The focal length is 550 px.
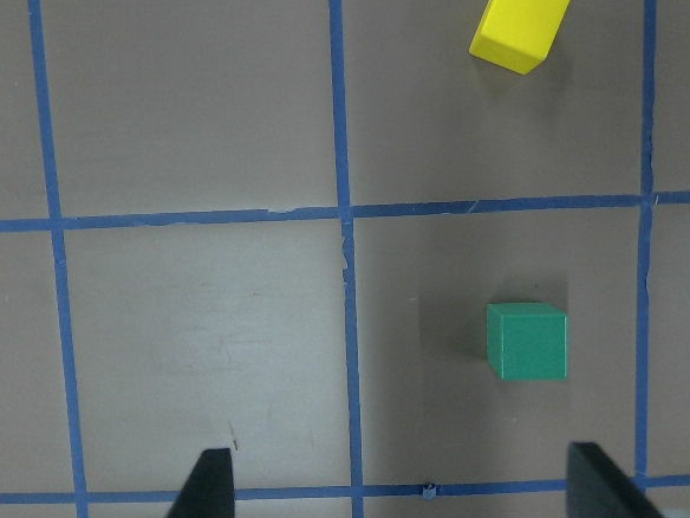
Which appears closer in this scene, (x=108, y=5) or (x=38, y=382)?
(x=108, y=5)

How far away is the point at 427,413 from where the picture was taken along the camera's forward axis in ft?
1.513

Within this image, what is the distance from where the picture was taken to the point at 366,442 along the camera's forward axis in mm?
466

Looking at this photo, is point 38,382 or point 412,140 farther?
point 38,382

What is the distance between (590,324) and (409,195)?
18.3 centimetres

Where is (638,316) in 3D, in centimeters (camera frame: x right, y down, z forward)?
(24.1, 4.7, 44.6)

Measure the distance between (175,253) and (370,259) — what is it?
0.161 metres

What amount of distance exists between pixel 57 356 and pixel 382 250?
0.289m

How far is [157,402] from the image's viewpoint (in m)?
0.469

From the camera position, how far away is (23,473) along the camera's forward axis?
18.89 inches

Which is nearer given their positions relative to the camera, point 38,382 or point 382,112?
point 382,112

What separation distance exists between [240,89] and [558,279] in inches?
11.78

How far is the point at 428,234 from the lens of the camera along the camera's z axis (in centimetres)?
44.6

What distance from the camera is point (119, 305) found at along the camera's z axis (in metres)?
0.461

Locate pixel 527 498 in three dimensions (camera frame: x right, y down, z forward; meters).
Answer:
(0.156, 0.205, 0.466)

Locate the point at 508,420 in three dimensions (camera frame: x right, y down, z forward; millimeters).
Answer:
(138, 136, 459)

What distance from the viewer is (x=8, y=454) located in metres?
0.478

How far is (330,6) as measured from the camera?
43.0 centimetres

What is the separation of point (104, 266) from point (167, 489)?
7.84 inches

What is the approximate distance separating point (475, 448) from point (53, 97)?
1.483 feet

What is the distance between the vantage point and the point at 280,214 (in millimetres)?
448
